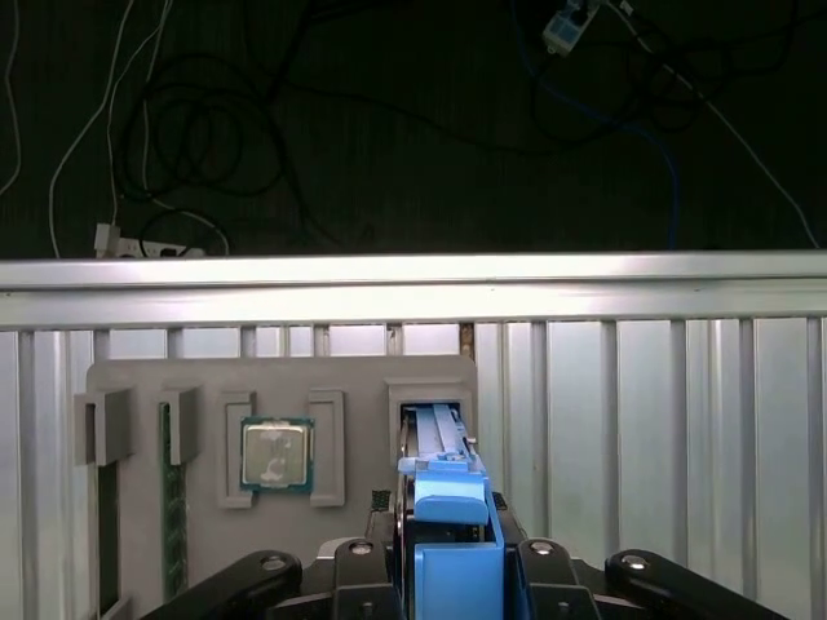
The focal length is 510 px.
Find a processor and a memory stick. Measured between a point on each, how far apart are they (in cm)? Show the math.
Processor: pixel (274, 455), depth ≈ 25.8 cm
Memory stick: pixel (169, 491), depth ≈ 25.0 cm
Gap across the image ≈ 5.2 cm
Depth gap = 25.8 − 25.0 = 0.8 cm
Total distance = √(gap across the image² + depth gap²) = √(5.2² + 0.8²) = 5.3 cm
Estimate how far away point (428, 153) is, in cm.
112.1
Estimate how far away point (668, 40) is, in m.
1.133
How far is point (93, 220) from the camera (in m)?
1.108
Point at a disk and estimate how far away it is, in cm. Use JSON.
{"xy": [446, 518], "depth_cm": 12.9}
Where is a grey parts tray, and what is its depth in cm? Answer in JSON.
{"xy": [144, 375], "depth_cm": 26.8}
